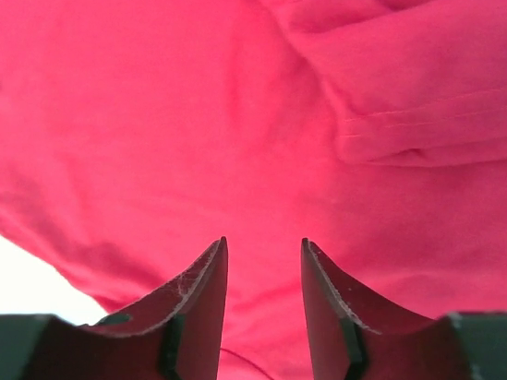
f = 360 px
Input: Along the tool's pointing axis, how far past the tip is the red cloth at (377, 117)? Write numbers in words.
Output: Four centimetres
Input: What side-to-side motion aligns the claw with the red cloth? Write numbers in words.
Output: Five centimetres to the right
